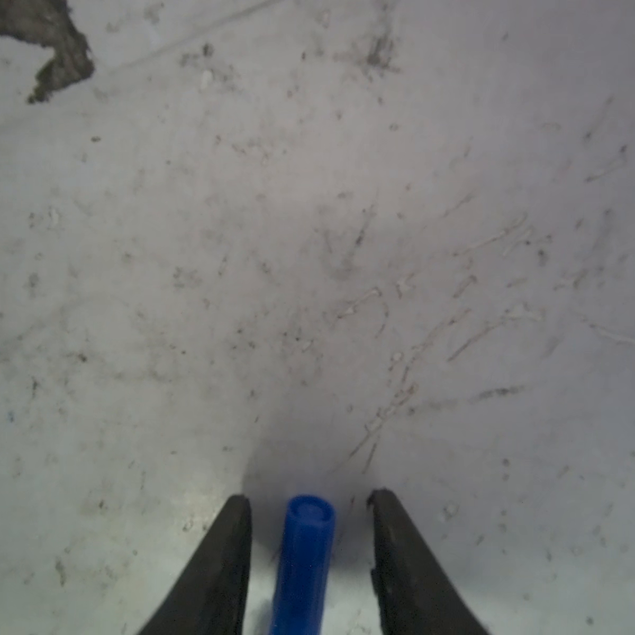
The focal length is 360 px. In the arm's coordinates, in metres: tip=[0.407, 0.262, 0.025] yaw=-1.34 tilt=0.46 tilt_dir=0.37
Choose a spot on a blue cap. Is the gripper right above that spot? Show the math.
Blue cap: pixel (303, 555)
Spot straight below the gripper: (309, 513)
Error right in the picture ~ 0.000 m
Error up in the picture ~ -0.006 m
Picture right, in the arm's axes = (cos(yaw), sin(yaw)) = (cos(-1.34), sin(-1.34)) = (0.229, -0.973)
Picture up, in the arm's axes = (-sin(yaw), cos(yaw)) = (0.973, 0.229)
Move = error right * picture right + error up * picture up = 0.000 * (0.229, -0.973) + (-0.006) * (0.973, 0.229) = (-0.006, -0.001) m
New position = tip + move = (0.407, 0.262) + (-0.006, -0.001) = (0.401, 0.261) m
Distance to move = sqrt((-0.006)**2 + (-0.001)**2) = 0.006 m
Lined up (within 0.02 m)? 0.006 < 0.02, so yes
